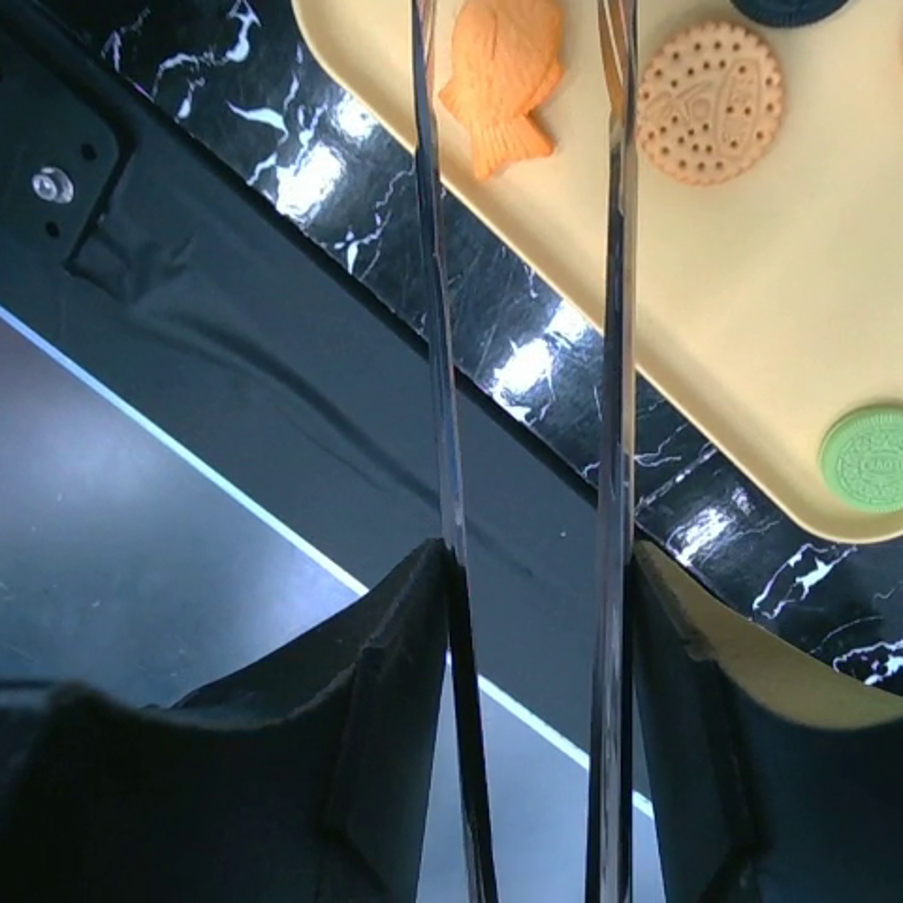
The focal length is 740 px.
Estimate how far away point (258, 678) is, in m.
0.081
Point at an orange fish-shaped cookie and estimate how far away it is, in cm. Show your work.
Position in the image: (501, 79)
Opposite edges: (439, 90), (555, 90)
Apparent span = 555 - 439 = 116 px
Physical span ~ 3.9 cm
Distance = focal length * physical span / apparent span = 740 * 3.9 / 116 = 24.9 cm
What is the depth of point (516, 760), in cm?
41.9
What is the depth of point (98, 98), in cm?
27.4
